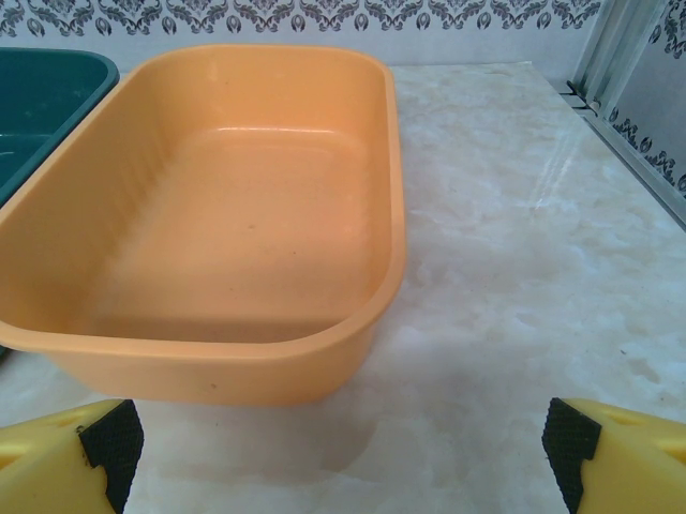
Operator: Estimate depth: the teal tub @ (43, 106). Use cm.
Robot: I'd estimate 30.0cm.
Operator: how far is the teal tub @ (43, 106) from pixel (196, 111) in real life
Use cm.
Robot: Roughly 10.9cm in a straight line.
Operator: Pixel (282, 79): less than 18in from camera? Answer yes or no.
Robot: yes
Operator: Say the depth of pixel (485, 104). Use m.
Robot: It's roughly 0.375m from the lens.
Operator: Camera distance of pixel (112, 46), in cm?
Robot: It's about 39.5cm away.
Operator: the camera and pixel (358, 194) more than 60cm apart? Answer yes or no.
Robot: no
